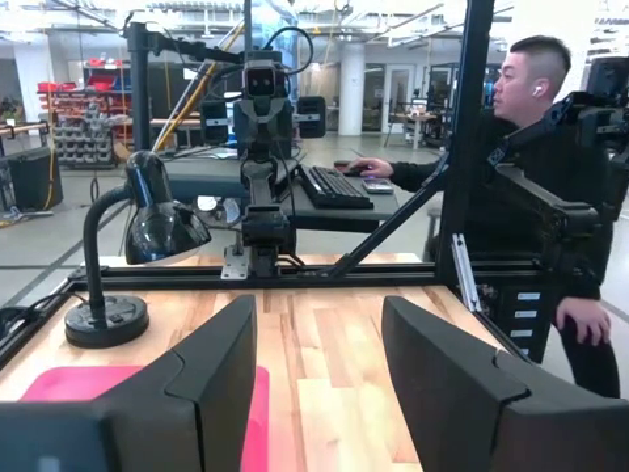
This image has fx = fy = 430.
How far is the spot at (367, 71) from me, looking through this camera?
491 centimeters.
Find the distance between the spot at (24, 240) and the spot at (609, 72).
337 centimeters.
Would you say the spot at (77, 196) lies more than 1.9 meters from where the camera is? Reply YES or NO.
YES.
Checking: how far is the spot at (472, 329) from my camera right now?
71 centimeters.
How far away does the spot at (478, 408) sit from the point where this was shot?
7 centimeters.
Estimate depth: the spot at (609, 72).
77 centimeters.
